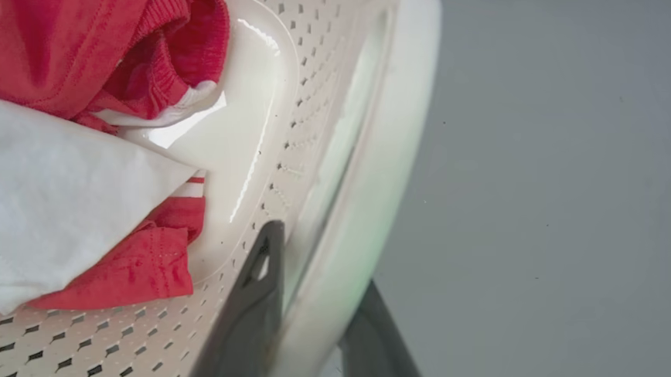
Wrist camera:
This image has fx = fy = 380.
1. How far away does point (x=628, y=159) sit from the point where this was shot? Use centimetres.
~46.7 cm.
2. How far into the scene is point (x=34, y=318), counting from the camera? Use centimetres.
~15.8 cm.
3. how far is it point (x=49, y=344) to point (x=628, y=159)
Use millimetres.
~569 mm.
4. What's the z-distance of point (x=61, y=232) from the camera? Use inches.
~6.3 in.
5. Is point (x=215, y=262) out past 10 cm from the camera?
Yes.
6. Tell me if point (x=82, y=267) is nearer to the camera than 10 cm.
No.
